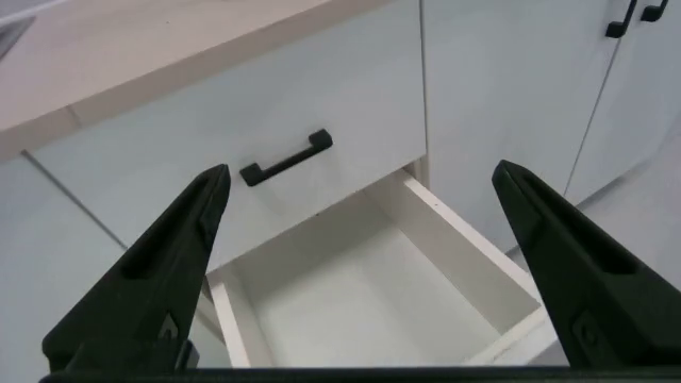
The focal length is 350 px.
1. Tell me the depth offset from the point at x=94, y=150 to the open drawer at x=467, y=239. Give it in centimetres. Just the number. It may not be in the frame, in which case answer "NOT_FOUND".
14.2
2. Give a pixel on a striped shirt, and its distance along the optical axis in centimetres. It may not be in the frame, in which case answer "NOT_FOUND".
NOT_FOUND
